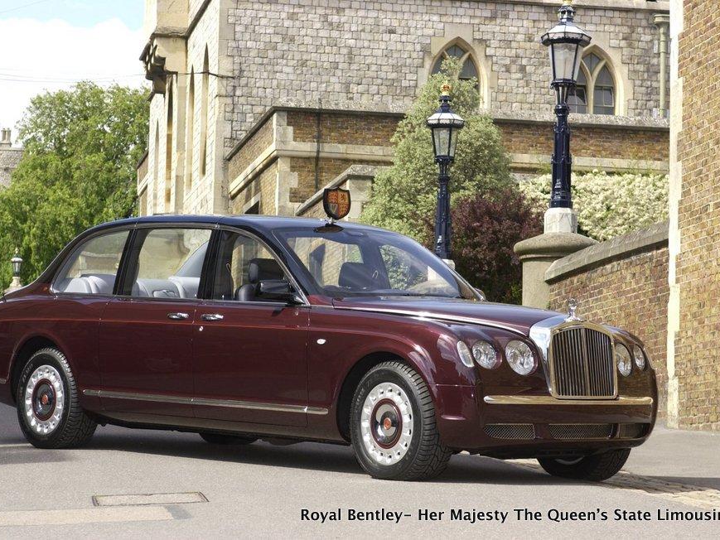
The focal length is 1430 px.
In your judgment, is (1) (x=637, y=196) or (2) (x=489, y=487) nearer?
(2) (x=489, y=487)

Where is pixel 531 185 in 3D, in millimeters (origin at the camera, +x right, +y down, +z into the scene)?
(3030, -1486, 25229)

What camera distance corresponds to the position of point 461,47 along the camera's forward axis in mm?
37632

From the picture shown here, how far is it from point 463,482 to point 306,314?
4.90 ft

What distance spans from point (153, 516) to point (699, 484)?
12.7ft

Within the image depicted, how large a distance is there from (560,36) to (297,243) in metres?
7.90

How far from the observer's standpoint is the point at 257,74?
36.5m

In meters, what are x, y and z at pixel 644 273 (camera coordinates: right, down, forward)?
(3.11, 0.04, 15.63)

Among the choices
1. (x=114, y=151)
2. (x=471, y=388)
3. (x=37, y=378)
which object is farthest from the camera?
(x=114, y=151)

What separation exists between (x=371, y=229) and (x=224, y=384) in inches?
63.6

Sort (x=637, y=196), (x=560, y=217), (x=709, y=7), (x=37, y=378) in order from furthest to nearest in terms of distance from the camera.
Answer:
(x=637, y=196)
(x=560, y=217)
(x=709, y=7)
(x=37, y=378)

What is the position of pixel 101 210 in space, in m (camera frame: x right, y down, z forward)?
(-12.69, -2.91, 69.84)

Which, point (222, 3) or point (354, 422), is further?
point (222, 3)

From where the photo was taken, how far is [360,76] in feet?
120

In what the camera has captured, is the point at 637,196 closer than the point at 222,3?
Yes

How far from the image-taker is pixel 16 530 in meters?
6.61

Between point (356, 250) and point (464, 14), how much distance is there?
94.2 feet

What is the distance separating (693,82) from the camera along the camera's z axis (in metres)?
14.7

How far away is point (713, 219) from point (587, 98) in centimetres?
2366

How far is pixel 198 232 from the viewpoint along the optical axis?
10150mm

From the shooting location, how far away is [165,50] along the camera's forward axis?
144 feet

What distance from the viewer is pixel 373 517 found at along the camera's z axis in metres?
7.03

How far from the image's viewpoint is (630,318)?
51.9ft
